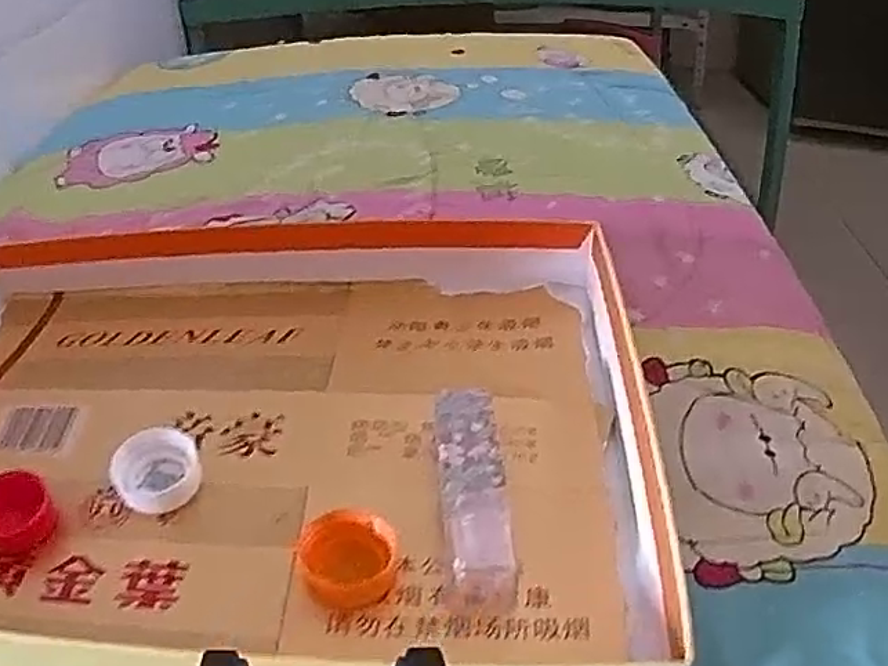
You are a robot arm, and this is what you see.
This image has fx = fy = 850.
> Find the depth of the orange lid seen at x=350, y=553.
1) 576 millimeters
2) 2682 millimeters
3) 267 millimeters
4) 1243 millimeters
3
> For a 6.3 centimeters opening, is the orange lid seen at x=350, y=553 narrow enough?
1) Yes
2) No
1
